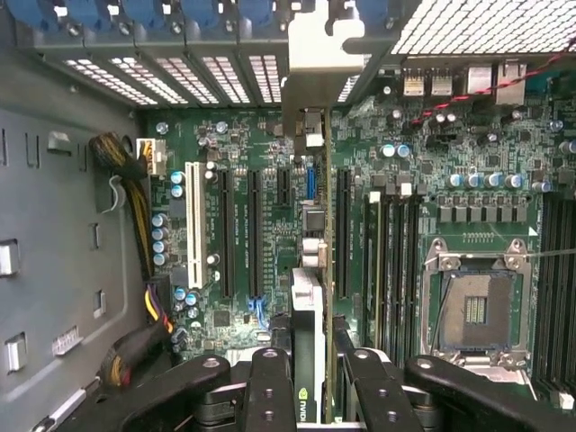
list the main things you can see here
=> motherboard, graphics card, black gripper, cpu socket, cables, metal case
What's the spatial distance between the point at x=260, y=17 and the motherboard at x=243, y=234? [m] Digits only.
=> 0.151
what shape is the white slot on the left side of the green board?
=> it's a long, narrow rectangle.
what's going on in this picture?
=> a robot gripper is holding an nvidia card upright over a green motherboard inside an open computer case.
